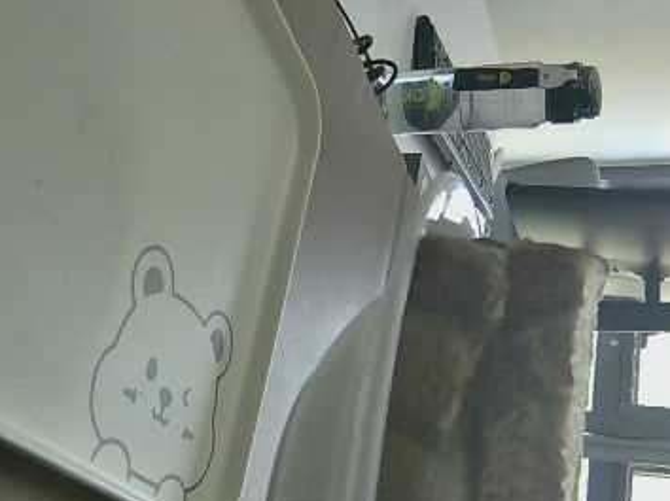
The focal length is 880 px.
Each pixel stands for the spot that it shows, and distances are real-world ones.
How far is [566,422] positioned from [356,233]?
48.2cm

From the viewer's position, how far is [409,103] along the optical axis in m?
1.022

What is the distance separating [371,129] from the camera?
0.676 metres

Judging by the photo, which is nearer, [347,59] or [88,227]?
[88,227]

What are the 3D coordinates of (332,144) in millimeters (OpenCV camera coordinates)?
(-2, -70, 594)

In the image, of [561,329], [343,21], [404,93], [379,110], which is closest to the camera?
[561,329]

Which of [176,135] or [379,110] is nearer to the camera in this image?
[176,135]

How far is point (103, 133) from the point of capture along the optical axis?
1.144 feet

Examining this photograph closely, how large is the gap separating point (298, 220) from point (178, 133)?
0.426ft

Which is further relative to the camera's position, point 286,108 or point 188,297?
point 286,108

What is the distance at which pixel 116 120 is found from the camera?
357 mm

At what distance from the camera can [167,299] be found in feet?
1.291

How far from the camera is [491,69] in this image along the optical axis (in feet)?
3.243

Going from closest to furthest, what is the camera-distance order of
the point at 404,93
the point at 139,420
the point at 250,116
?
1. the point at 139,420
2. the point at 250,116
3. the point at 404,93

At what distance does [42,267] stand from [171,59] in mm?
128

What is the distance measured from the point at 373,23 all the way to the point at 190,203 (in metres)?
0.660

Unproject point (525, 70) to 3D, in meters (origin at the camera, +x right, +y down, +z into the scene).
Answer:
(0.202, -0.191, 0.973)

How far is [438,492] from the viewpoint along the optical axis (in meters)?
0.166

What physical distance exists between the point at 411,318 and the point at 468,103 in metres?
0.863

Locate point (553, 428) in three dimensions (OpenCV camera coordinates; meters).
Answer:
(0.041, 0.033, 0.166)

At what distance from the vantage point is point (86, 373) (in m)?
0.336

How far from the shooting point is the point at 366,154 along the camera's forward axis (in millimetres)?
662

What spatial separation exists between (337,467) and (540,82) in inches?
33.64
